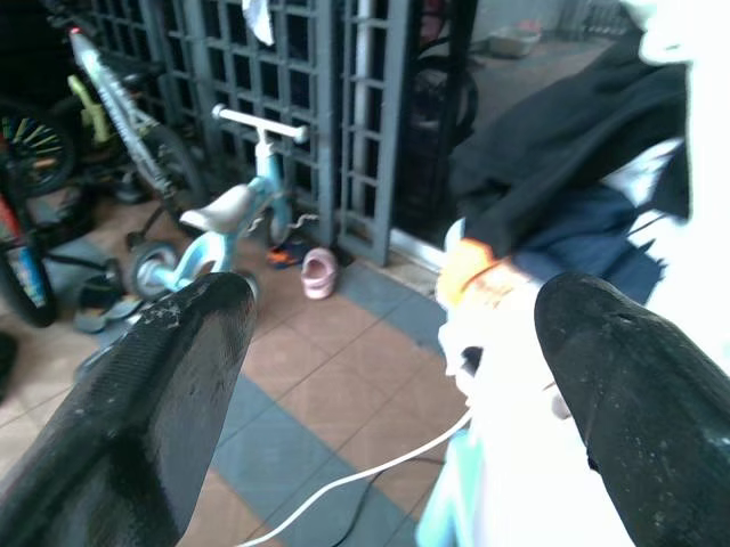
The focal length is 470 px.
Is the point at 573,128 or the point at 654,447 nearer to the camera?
the point at 654,447

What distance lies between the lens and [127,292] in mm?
1220

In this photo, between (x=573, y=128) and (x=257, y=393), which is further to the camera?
(x=257, y=393)

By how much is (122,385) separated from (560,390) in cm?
7.9

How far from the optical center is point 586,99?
0.31 meters

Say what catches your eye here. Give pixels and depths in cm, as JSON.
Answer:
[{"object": "tricycle", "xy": [233, 211], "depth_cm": 118.6}]

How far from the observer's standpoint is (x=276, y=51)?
1.28 m

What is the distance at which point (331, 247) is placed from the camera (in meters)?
1.45

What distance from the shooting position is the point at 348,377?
3.620 feet

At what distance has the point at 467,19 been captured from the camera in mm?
1150

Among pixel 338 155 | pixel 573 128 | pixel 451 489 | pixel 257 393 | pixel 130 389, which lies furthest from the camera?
pixel 338 155

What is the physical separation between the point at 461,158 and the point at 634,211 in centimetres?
16.0

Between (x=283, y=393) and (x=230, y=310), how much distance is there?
1027 millimetres

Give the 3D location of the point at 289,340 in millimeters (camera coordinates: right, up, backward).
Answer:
(-204, -172, -1184)

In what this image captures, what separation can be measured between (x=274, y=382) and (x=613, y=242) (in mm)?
921

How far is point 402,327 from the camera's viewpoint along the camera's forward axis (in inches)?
48.85

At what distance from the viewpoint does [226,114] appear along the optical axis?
1.28 meters

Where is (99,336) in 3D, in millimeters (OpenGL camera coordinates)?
(-664, -159, -1141)
